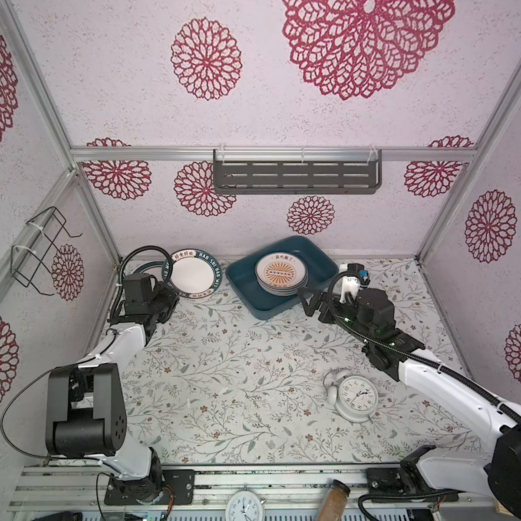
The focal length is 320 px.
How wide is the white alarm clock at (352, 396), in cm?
13.6
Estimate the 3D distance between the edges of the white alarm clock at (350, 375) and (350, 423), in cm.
12.1
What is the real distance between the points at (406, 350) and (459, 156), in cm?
71.0
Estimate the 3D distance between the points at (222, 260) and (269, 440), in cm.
66.7
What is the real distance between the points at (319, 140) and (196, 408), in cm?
83.7
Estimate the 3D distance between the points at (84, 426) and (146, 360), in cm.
52.2
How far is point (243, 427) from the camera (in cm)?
84.6
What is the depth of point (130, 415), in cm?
86.4
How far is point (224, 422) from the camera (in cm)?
85.5
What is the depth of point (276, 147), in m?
0.950
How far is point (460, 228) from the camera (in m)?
1.076
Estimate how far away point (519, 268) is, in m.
0.837
